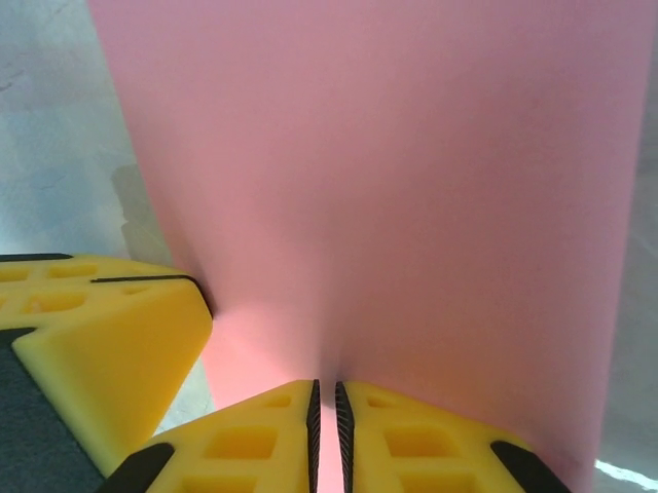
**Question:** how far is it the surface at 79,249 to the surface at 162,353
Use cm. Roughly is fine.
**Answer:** Going straight from the surface at 79,249 to the surface at 162,353 covers 6 centimetres.

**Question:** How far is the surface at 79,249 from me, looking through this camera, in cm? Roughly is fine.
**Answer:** The camera sees the surface at 79,249 at a depth of 12 centimetres.

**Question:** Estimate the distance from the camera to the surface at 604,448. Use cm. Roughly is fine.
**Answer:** The estimated depth of the surface at 604,448 from the camera is 7 centimetres.

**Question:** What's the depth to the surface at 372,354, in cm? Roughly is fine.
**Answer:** The camera is separated from the surface at 372,354 by 8 centimetres.

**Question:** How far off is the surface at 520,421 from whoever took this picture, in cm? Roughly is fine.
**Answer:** In camera coordinates, the surface at 520,421 has a depth of 7 centimetres.

